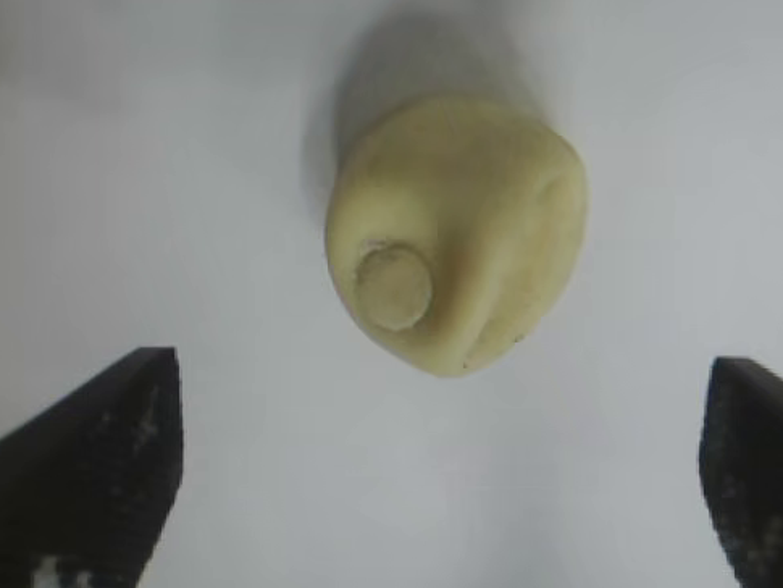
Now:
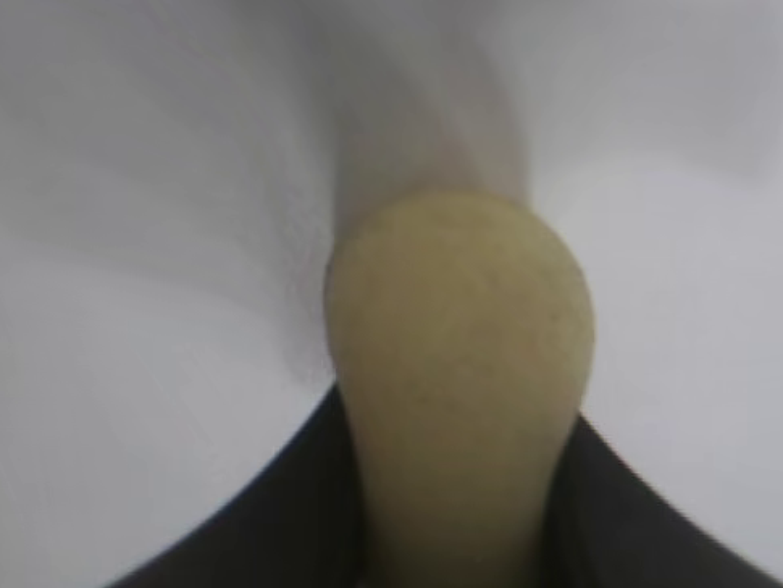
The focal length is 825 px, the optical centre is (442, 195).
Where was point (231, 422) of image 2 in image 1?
[298, 292]
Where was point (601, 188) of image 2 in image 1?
[563, 115]
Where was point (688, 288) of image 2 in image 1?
[625, 192]
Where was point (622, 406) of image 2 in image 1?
[580, 285]
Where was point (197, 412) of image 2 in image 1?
[274, 284]
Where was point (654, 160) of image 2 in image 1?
[598, 96]
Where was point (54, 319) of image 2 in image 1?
[180, 207]
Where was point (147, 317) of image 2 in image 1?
[245, 207]
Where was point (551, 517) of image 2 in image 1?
on the gripper
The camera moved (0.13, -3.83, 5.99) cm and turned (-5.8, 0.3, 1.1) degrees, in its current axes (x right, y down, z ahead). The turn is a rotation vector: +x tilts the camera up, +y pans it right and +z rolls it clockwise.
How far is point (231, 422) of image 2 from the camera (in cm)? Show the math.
In image 1: (298, 292)
Lens distortion: small
Without the rotation = (298, 292) rotated by (5.8, -0.3, -1.1) degrees = (296, 211)
Disparity in y = 211 - 422 = -211 px
Pixels from centre = 211 - 195 = 16 px
Depth = (focal length * move down - pixels from centre * move ahead) / disparity = (825 * (-3.83) - 16 * 5.99) / (-211) = (-3159.75 - 95.84) / (-211) = -3255.59 / (-211) = 15.4 cm
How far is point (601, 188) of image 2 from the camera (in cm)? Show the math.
In image 1: (563, 115)
Lens distortion: small
Without the rotation = (563, 115) rotated by (5.8, -0.3, -1.1) degrees = (558, 27)
Disparity in y = 27 - 188 = -161 px
Pixels from centre = 27 - 195 = -168 px
Depth = (focal length * move down - pixels from centre * move ahead) / disparity = (825 * (-3.83) - (-168) * 5.99) / (-161) = (-3159.75 - (-1006.32)) / (-161) = -2153.43 / (-161) = 13.4 cm
